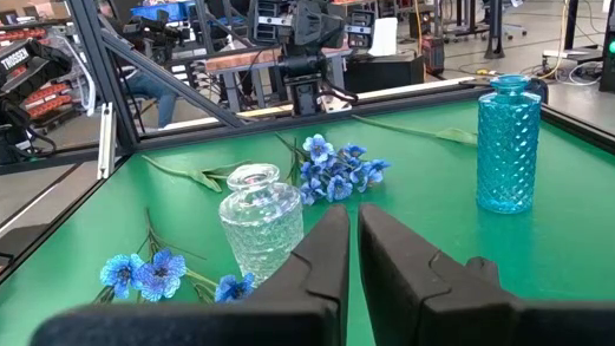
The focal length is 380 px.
point-to-point distance the point at (298,260)–the point at (494,117) (centimetres): 33.8
estimated depth of the point at (298,260) (centimetres): 7.2
the point at (109,86) z distance from camera (centimetres): 74.6
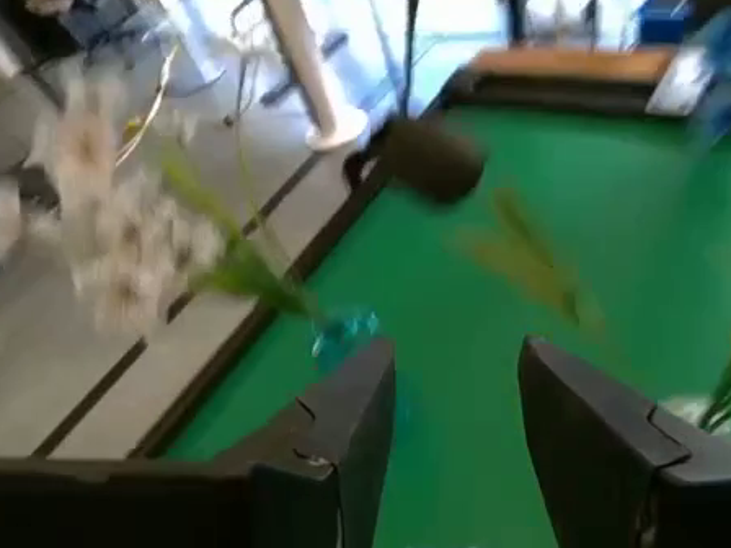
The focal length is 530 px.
point-to-point distance the point at (173,485)–the point at (516,468) (centimetres): 40.9
estimated depth of the point at (173,485) (centimetres): 3.9
the point at (598,139) z distance from camera (centimetres): 63.8
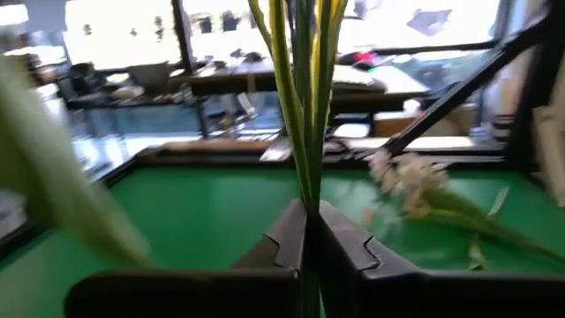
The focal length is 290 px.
point-to-point distance the point at (151,84)–the point at (523,126) (centimetres): 233.2
estimated depth of the point at (139,91) (centimetres): 218.1
the point at (151,84) z distance from camera (centimetres): 221.7
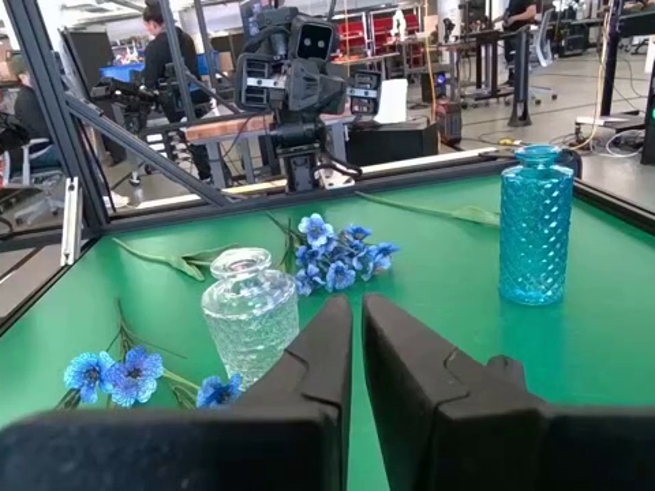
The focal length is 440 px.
point-to-point distance the point at (195,396)–the point at (599,306) (centimetres): 34.8
estimated depth of the point at (57,323) (centimetres): 49.3
the point at (599,306) z distance from camera (centimetres): 39.1
